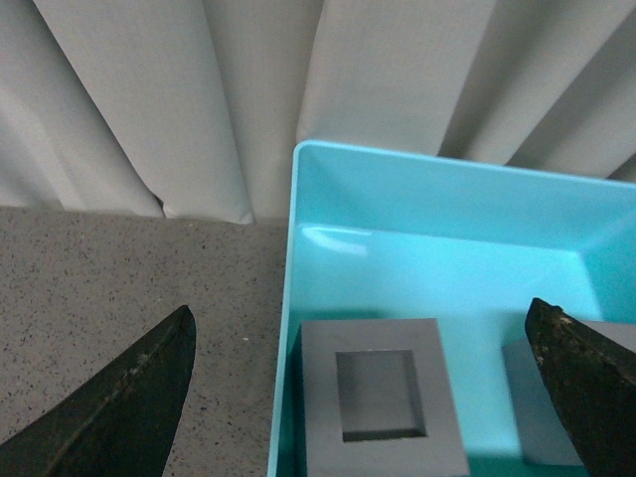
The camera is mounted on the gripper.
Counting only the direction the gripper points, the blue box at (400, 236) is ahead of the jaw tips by 26.1 centimetres.
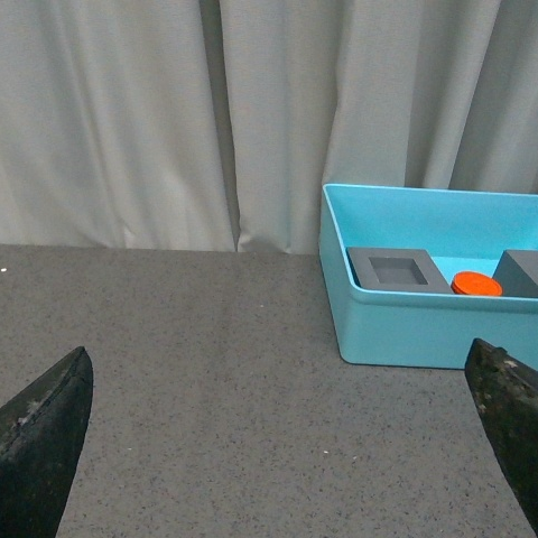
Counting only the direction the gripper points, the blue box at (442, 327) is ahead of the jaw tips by 26.6 centimetres.
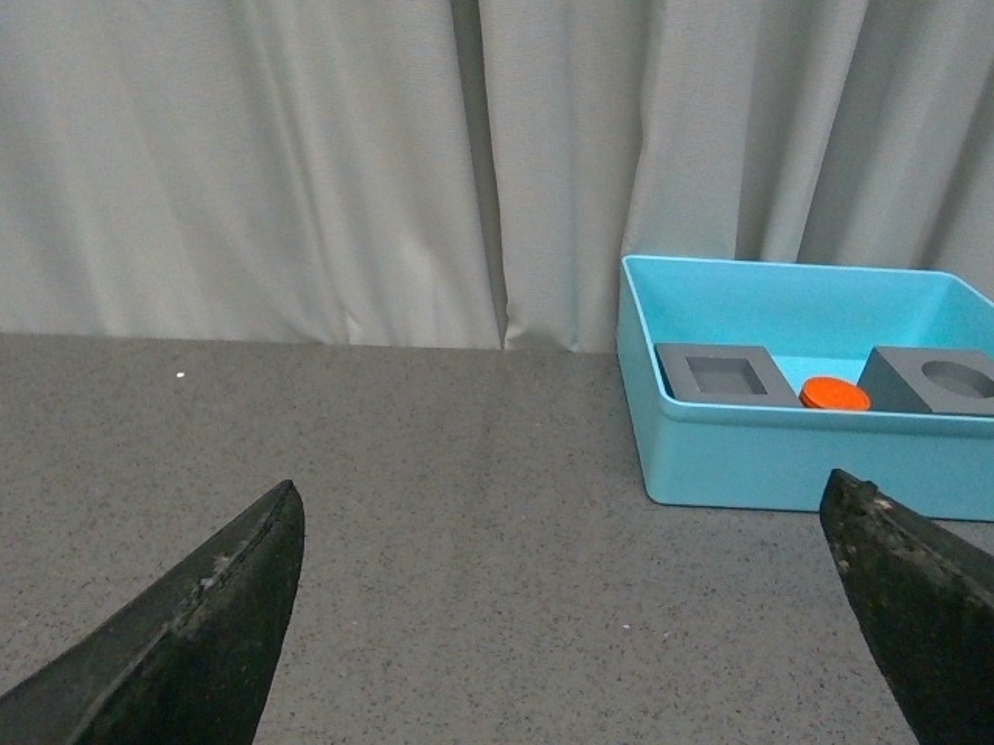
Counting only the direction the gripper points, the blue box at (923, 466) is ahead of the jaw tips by 26.2 centimetres.
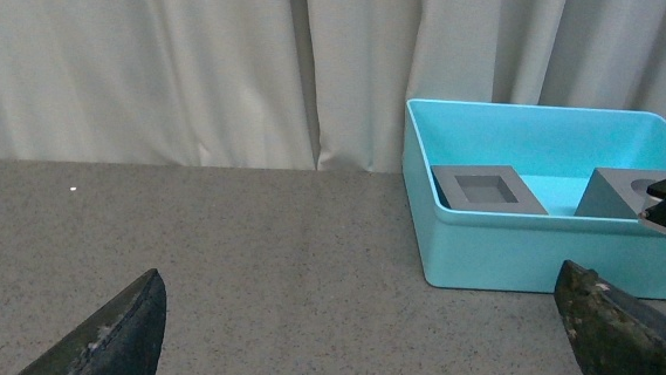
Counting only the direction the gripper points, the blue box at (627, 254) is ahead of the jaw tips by 26.1 centimetres.
